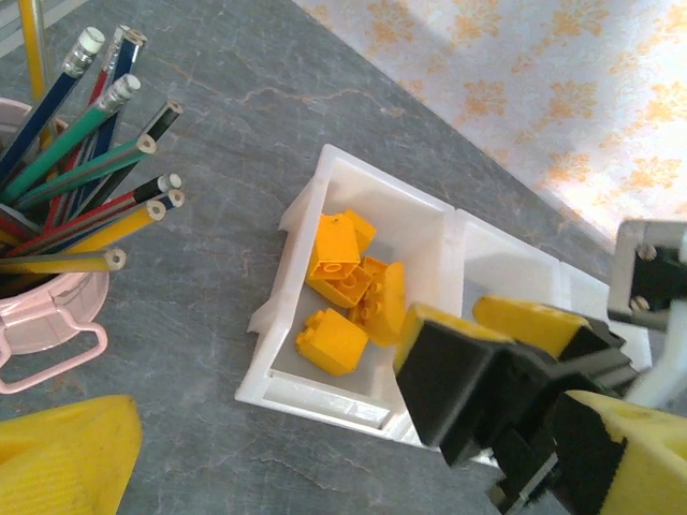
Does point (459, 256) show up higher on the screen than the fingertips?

Yes.

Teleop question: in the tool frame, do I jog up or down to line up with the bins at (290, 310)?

In the gripper's own frame, pointing straight at the bins at (290, 310) requires the gripper to move down.

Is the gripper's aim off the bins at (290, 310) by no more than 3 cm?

No

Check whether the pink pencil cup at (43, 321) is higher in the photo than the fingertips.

Yes.

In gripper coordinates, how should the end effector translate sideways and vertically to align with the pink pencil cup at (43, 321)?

To line the gripper up with the pink pencil cup at (43, 321) in its own frame, it should move 13.9 cm to the left and 3.9 cm down.

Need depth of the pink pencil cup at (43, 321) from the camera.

The estimated depth of the pink pencil cup at (43, 321) from the camera is 19.4 cm.

